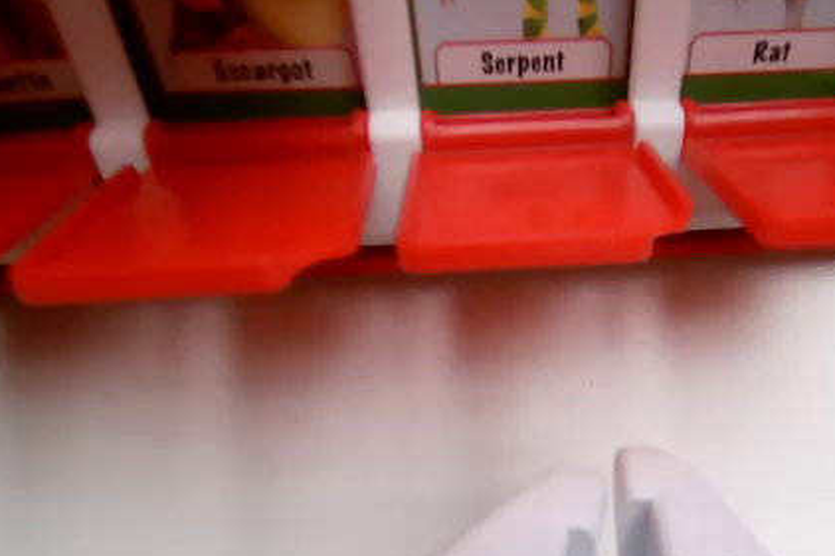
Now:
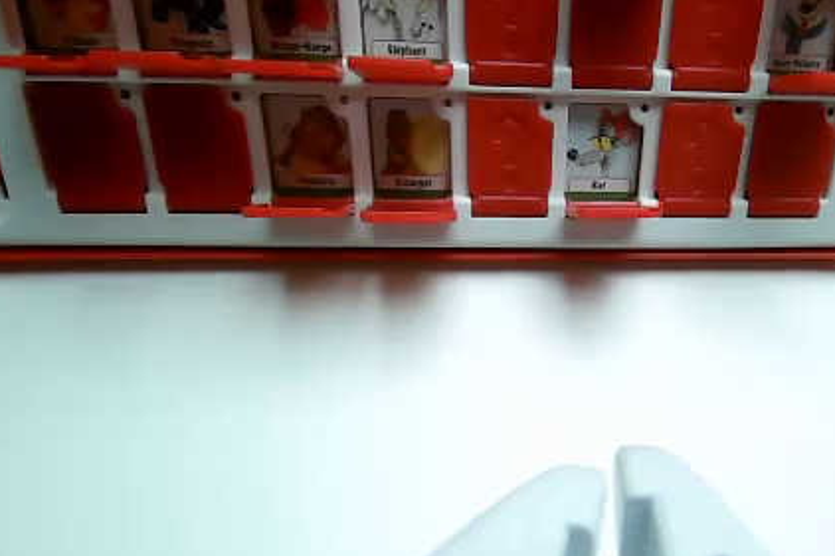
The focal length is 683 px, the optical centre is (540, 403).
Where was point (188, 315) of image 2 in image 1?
out of view
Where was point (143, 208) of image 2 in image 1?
out of view
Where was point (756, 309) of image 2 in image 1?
out of view
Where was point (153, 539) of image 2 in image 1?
out of view
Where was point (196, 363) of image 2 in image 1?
out of view
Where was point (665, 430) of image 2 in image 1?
out of view
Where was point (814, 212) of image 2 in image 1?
out of view
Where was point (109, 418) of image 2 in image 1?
out of view
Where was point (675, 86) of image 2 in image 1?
out of view
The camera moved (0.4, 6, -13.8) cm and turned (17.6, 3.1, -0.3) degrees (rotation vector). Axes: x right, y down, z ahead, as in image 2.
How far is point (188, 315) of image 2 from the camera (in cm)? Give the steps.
Same point in image 1: out of view, so can't triangulate
Estimated depth ≈ 22.2 cm
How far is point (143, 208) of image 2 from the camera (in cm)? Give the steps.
Same point in image 1: out of view, so can't triangulate
Estimated depth ≈ 21.4 cm
